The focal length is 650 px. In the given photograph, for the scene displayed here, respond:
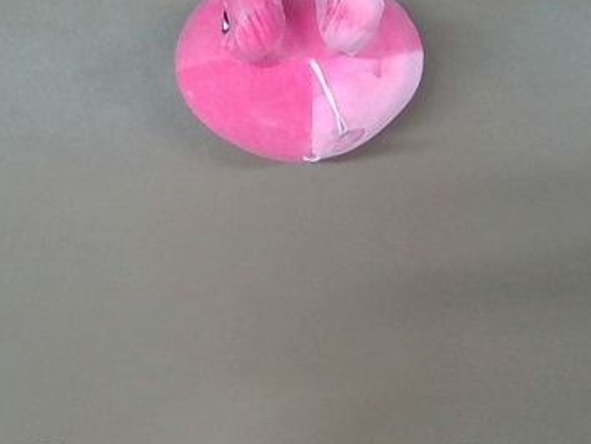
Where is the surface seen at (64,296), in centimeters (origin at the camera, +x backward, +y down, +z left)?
(-62.7, 7.2, 22.5)

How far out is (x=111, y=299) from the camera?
62.6cm

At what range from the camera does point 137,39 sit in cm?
58.4

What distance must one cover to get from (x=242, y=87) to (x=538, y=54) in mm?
278

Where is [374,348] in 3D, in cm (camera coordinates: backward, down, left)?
(-62.4, 12.2, -7.7)

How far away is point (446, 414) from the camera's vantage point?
0.63m

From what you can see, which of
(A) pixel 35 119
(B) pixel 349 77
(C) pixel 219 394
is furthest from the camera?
(C) pixel 219 394

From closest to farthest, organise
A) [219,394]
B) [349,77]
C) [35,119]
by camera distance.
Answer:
[349,77], [35,119], [219,394]

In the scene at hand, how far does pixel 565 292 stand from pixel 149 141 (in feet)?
1.36

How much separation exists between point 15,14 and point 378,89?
0.34 metres

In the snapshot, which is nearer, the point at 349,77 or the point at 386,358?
the point at 349,77

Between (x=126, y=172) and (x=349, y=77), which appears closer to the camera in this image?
(x=349, y=77)

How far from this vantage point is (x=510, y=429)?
0.63 metres

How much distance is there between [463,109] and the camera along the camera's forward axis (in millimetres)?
584

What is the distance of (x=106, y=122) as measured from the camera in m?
0.60

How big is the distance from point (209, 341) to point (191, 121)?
21.2cm

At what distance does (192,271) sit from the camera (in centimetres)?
61.8

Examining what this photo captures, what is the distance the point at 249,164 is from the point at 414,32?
196 millimetres

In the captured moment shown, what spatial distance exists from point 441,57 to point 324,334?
0.28m

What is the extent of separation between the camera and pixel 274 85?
459 mm

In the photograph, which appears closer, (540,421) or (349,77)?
(349,77)

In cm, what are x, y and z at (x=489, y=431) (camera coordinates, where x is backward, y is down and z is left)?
(-63.3, 20.8, -19.3)

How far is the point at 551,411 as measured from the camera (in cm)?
62.8
